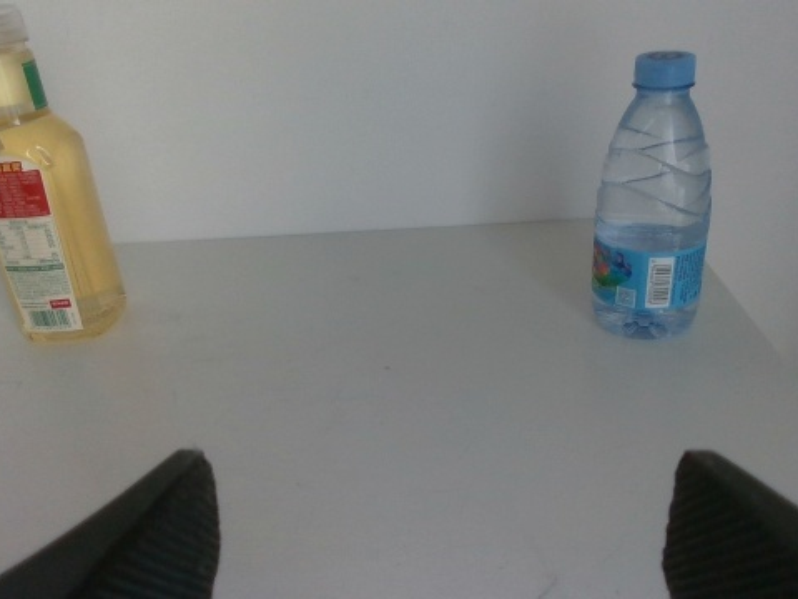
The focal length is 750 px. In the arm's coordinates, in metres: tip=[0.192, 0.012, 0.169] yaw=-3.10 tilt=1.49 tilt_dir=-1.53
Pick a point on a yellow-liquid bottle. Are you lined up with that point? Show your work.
Yellow-liquid bottle: at (35, 183)
Spot straight below the gripper: below the picture
Gap right in the picture ≈ -0.230 m
Gap up in the picture ≈ 0.342 m
Picture right, in the arm's axes = (cos(yaw), sin(yaw)) = (cos(-3.10), sin(-3.10)) = (-0.999, -0.042)
Picture up, in the arm's axes = (-sin(yaw), cos(yaw)) = (0.042, -0.999)
Move = gap right * picture right + gap up * picture up = -0.230 * (-0.999, -0.042) + 0.342 * (0.042, -0.999) = (0.244, -0.332) m
New position = tip + move = (0.192, 0.012) + (0.244, -0.332) = (0.436, -0.320) m
Distance to move = sqrt(0.244^2 + (-0.332)^2) = 0.412 m
Lined up (within 0.02 m)? 0.412 >= 0.02, so no
